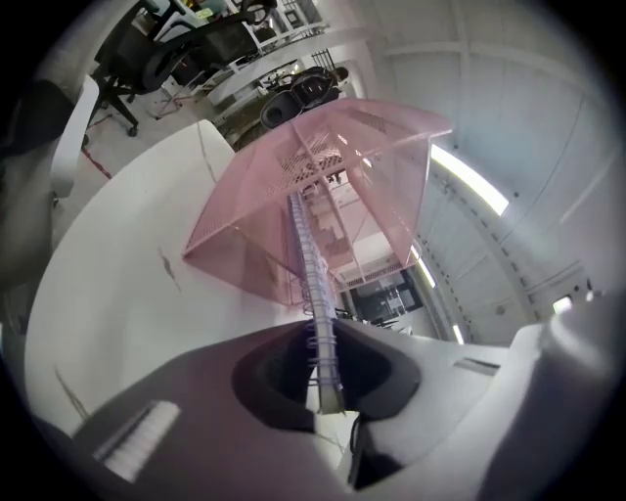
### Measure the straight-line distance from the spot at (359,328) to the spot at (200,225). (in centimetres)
approximately 18.4 centimetres

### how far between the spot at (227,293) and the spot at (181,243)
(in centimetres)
approximately 8.2 centimetres

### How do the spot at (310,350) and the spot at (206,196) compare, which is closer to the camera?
the spot at (310,350)

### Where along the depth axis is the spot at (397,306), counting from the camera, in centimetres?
approximately 466.5 centimetres

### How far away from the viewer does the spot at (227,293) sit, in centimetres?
approximately 16.9 centimetres

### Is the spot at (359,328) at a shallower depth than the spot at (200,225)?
yes

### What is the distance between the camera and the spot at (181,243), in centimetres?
approximately 12.8 centimetres

